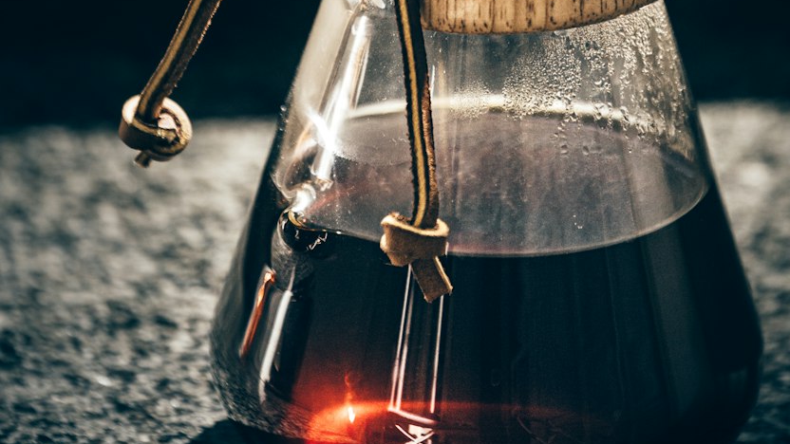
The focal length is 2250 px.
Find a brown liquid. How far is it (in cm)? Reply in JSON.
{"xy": [492, 370], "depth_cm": 48.2}
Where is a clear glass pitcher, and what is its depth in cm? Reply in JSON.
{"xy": [532, 80], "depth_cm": 50.8}
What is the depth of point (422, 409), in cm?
48.3
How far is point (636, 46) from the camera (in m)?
0.520
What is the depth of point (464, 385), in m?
0.482
